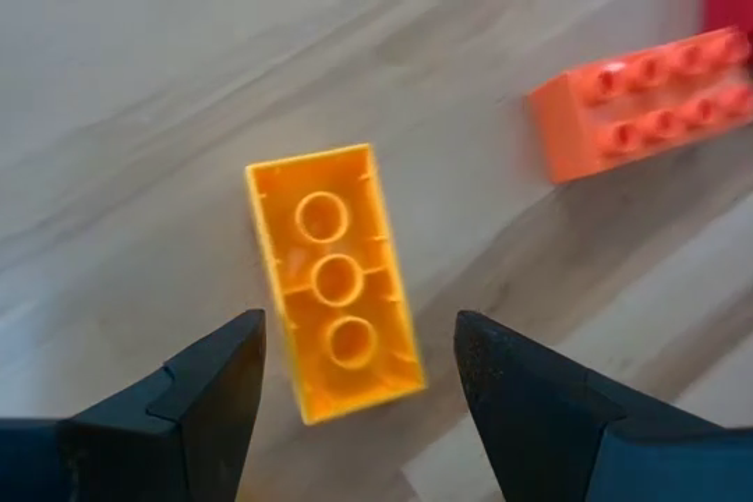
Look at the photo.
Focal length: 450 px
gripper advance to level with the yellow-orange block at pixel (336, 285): 11 mm.
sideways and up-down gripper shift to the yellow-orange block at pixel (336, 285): Left by 8 mm, up by 8 mm.
